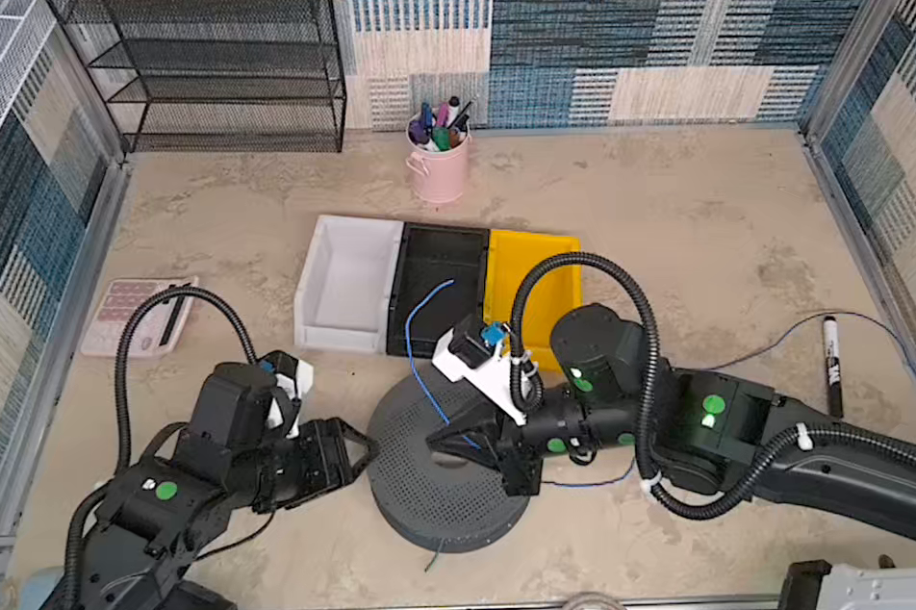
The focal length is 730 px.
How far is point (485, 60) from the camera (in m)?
1.176
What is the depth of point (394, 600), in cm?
78.4
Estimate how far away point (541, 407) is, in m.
0.604
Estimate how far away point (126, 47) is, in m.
1.094
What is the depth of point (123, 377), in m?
0.663
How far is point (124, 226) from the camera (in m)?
1.124
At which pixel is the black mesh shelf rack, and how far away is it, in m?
(198, 42), 1.128 m
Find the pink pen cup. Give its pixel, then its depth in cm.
(443, 177), 110.4 cm
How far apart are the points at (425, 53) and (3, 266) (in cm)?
66.6
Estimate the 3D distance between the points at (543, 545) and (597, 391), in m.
0.367
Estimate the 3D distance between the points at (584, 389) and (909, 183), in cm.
77.3
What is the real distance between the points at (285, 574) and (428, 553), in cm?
15.8
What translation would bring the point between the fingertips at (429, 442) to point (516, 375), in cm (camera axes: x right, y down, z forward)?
7.1, -7.8, -7.5
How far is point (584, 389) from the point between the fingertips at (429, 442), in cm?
18.1
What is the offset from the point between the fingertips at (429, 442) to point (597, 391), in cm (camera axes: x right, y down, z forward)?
12.8, -7.7, -11.8
